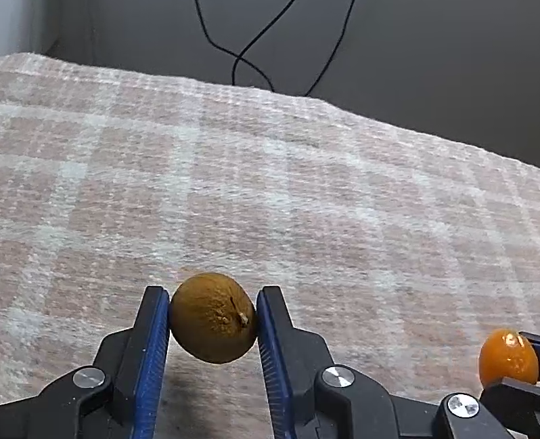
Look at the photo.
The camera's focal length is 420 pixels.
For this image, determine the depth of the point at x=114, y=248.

15.6 cm.

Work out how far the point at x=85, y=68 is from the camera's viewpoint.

Depth: 22.3 cm.

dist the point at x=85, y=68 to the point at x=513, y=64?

That's roughly 62.6 cm.

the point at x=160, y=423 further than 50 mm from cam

yes

